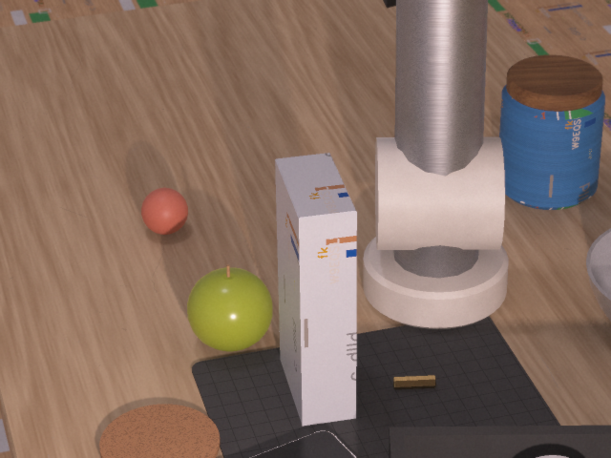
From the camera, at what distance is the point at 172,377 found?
50.92 inches

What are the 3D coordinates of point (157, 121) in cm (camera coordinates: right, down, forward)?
(-14.4, -10.4, 164.2)

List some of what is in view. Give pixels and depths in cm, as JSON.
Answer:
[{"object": "box", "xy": [317, 287], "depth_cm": 117.5}, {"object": "ball", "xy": [164, 211], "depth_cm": 144.1}]

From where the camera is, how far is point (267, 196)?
1.520 metres

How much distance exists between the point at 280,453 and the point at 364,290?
8.57 inches

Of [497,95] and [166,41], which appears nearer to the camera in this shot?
[497,95]

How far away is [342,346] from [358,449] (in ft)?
0.248

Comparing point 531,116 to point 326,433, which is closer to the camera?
point 326,433

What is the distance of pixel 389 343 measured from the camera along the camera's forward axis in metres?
1.324

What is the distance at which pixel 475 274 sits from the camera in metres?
1.341

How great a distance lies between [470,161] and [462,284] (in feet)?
0.328

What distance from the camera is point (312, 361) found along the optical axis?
47.54 inches

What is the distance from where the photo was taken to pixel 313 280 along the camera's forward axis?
1171 millimetres

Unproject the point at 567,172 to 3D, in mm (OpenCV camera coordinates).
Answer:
(227, -49, 1468)

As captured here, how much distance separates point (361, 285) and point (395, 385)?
0.147m

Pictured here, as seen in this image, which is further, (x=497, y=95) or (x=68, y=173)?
(x=497, y=95)

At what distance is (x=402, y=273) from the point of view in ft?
4.409

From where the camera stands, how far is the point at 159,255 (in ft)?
4.723
